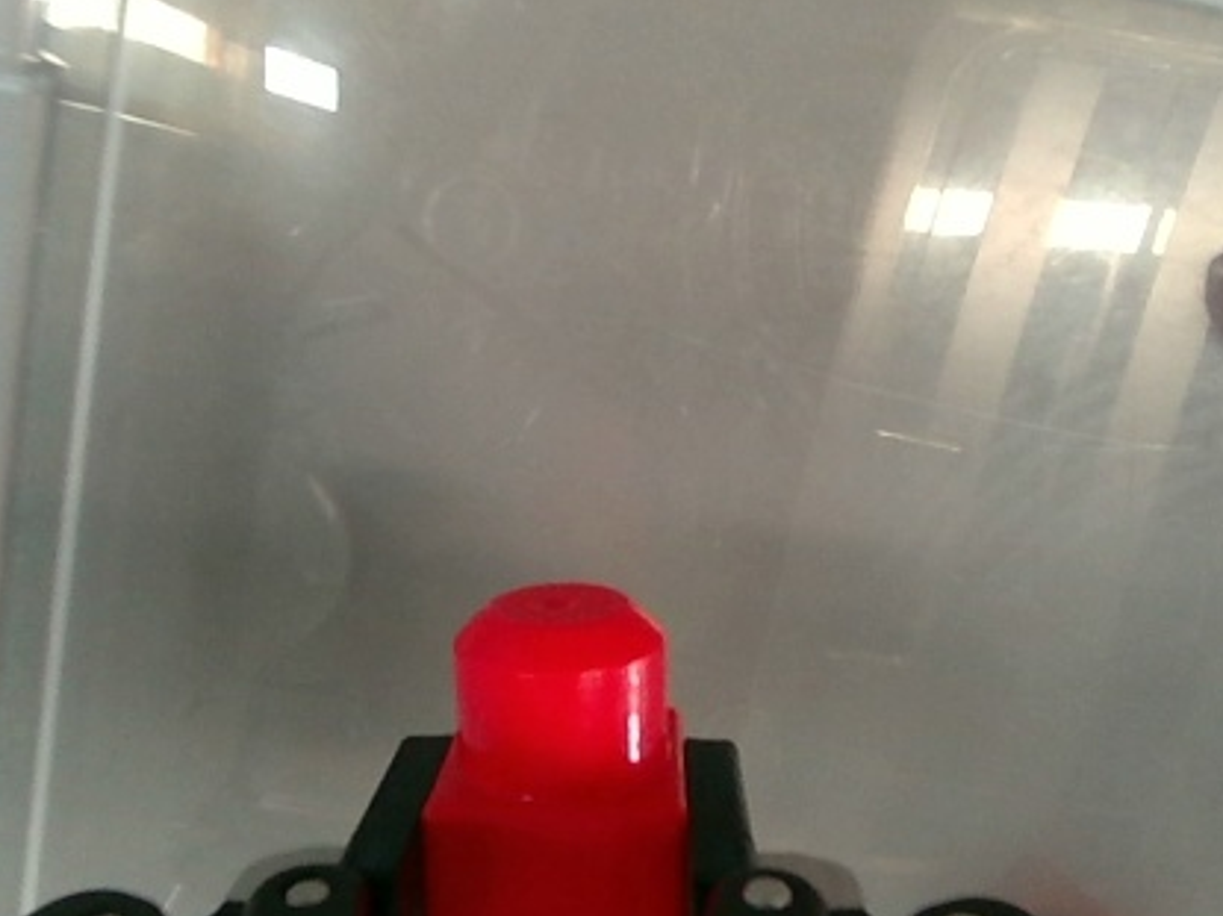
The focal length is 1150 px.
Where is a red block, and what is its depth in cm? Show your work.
Position in the image: (558, 802)
Edge pixels: (425, 840), (685, 840)
Apparent size = 685 − 425 = 260 px
Real size ≈ 3.0 cm
Distance = focal length × real size ÷ apparent size = 1150 × 3.0 ÷ 260 = 13.3 cm
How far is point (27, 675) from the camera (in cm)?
21.9
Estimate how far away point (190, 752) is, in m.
0.222
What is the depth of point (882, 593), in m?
0.219
